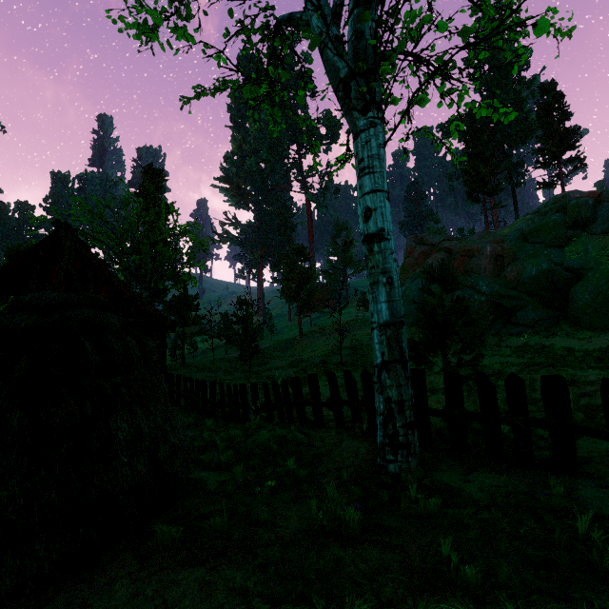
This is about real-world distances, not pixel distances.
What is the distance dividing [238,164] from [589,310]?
69730 millimetres

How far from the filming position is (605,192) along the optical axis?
27.1m

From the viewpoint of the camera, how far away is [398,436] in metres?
4.59

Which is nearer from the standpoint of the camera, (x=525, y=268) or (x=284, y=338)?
(x=525, y=268)

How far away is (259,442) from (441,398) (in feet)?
23.9

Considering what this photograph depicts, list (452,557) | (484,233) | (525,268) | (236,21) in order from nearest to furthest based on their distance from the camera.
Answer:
1. (452,557)
2. (236,21)
3. (525,268)
4. (484,233)

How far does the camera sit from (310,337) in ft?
116

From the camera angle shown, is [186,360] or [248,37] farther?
[186,360]

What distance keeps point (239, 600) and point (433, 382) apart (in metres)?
13.9

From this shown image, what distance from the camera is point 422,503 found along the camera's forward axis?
3.54 metres

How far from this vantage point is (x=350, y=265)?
56750mm

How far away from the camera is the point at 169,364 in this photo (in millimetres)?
28375

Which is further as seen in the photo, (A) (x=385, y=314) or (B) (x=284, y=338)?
(B) (x=284, y=338)

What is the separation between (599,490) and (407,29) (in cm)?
642

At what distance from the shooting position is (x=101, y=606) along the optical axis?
2.54 meters

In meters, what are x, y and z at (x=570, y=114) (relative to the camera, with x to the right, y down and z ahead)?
(31.61, -22.56, 36.19)

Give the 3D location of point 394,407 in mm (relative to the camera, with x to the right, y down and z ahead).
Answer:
(1376, 1580, 4660)

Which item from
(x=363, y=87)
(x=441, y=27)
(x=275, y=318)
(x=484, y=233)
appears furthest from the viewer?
(x=275, y=318)

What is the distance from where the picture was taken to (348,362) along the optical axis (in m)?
22.1

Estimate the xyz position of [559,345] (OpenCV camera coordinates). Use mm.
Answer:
(13688, 2226, 16375)

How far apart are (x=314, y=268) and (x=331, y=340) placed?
30.4ft

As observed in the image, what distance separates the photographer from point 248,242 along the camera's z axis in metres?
65.9

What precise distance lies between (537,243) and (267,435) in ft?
112
